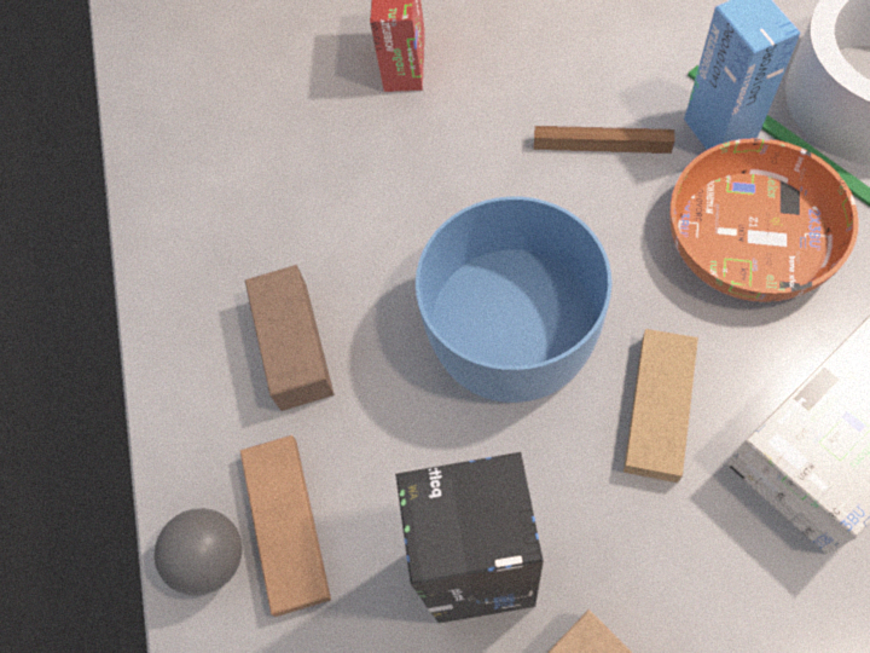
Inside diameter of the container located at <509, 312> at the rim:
9.0cm
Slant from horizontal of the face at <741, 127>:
90 deg
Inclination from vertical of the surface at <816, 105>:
0 deg
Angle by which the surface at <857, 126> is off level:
90 deg
